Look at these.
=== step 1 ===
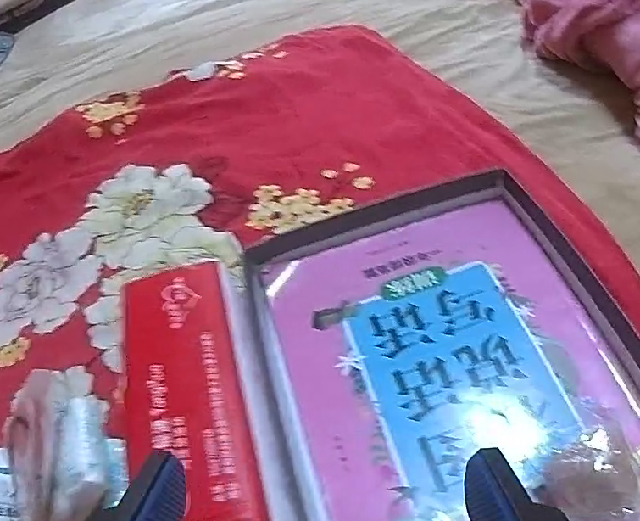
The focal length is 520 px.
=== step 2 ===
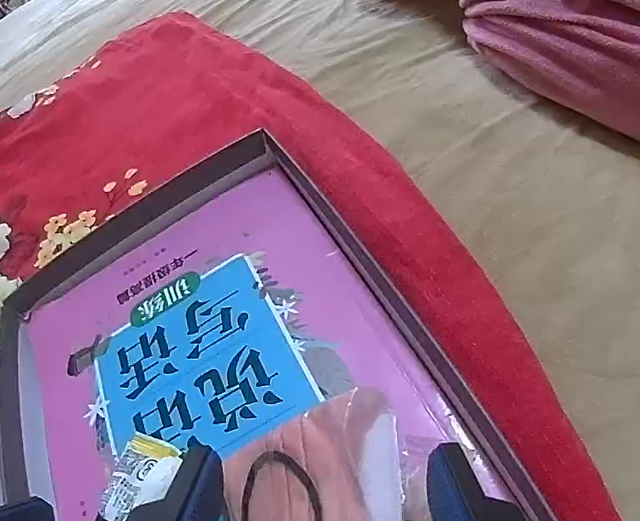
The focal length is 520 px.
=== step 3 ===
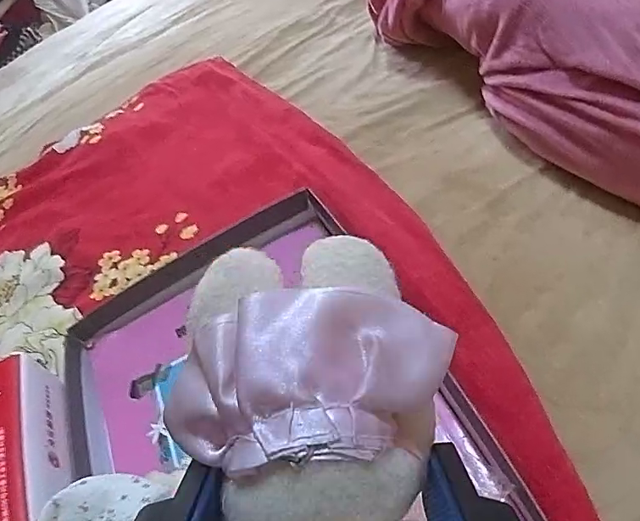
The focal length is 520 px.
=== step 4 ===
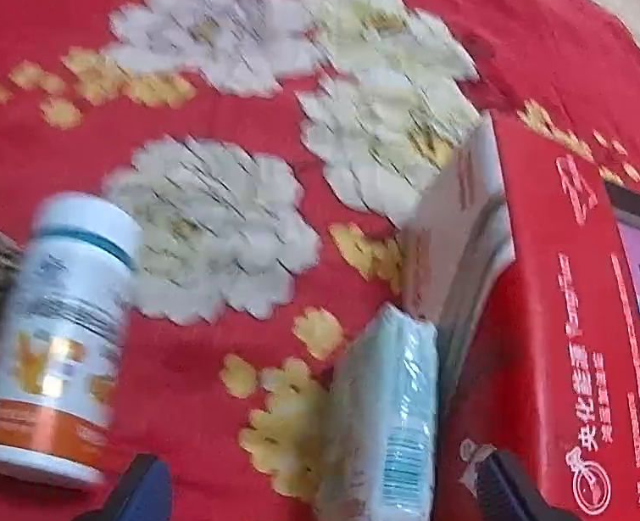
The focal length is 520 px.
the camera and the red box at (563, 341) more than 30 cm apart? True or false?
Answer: False
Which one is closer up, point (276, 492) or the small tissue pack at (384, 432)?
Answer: The small tissue pack at (384, 432), I think.
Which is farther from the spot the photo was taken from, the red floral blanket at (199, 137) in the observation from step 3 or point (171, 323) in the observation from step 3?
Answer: The red floral blanket at (199, 137) in the observation from step 3 is more distant.
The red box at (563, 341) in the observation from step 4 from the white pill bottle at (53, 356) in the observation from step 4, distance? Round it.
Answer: ~17 cm
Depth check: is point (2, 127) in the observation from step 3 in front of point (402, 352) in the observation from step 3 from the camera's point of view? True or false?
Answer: False
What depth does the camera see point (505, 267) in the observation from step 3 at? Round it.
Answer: Roughly 33 cm from the viewpoint.
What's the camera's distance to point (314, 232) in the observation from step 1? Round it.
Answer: About 41 cm.
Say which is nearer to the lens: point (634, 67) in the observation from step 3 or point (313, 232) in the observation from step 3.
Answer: The nearer one is point (634, 67) in the observation from step 3.
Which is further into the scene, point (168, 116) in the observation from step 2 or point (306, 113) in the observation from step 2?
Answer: Point (168, 116) in the observation from step 2, I'd say.
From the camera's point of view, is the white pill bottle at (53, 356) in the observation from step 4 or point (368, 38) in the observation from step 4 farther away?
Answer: point (368, 38) in the observation from step 4
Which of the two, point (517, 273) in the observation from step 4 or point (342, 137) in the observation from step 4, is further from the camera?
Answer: I'd go with point (342, 137) in the observation from step 4.
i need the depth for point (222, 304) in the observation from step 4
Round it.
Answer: Maybe 22 cm.
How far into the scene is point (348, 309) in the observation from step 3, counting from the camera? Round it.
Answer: About 11 cm from the camera.
